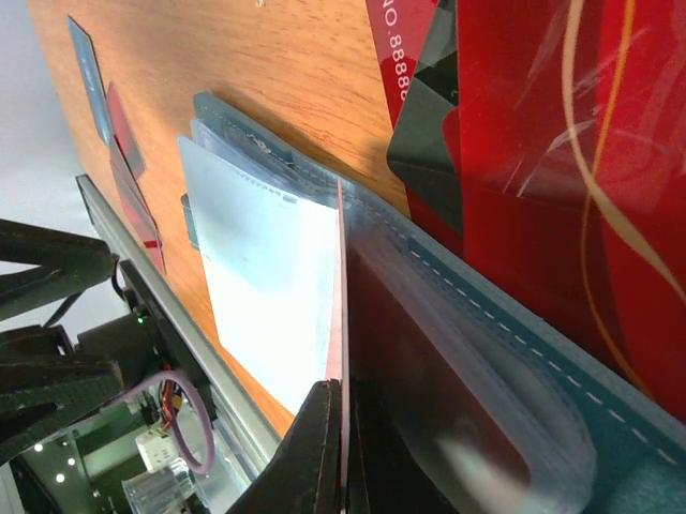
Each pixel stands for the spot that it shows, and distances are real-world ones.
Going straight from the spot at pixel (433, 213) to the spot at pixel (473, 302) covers 0.7 inches.
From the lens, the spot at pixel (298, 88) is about 3.9 inches away.
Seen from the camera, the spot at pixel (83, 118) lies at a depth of 14.4 inches.
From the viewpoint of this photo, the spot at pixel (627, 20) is 1.7 inches away.
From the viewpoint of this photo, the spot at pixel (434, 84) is 2.7 inches away.
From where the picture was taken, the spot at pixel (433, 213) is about 3.1 inches away.
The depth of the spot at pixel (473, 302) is 2.7 inches.
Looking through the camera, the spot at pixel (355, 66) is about 3.2 inches away.
